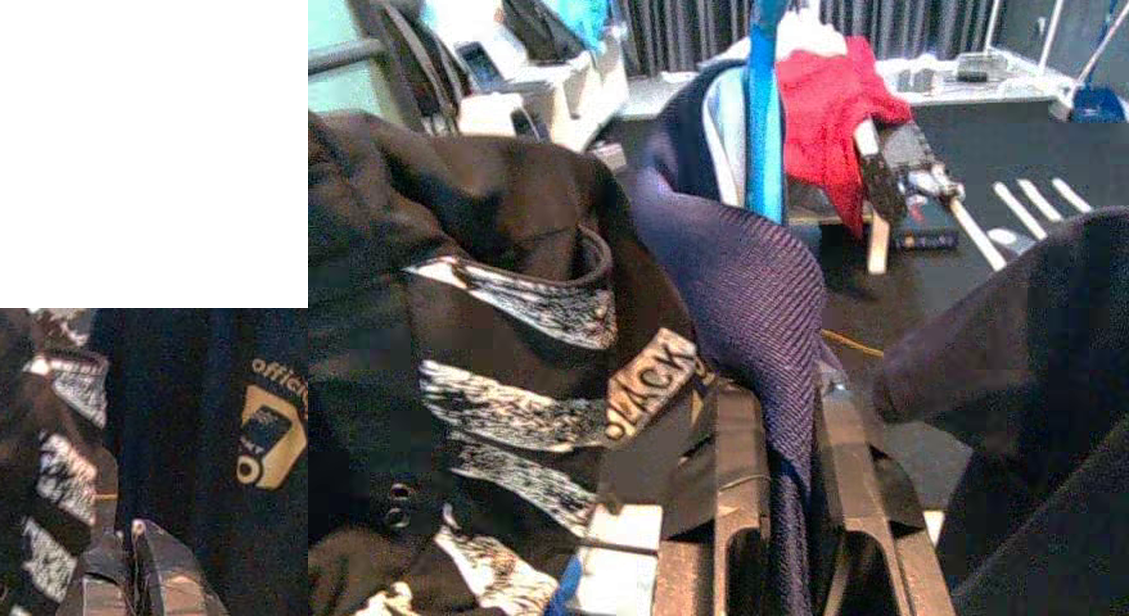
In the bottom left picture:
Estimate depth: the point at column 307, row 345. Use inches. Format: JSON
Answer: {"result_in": 13.7}
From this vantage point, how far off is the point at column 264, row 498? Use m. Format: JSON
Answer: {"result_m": 0.411}
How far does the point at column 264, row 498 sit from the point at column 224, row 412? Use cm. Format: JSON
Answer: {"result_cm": 6.4}
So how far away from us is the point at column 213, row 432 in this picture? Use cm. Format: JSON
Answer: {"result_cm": 41.8}
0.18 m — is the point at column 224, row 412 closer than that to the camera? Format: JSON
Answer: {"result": false}
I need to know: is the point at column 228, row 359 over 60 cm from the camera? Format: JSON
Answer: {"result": false}
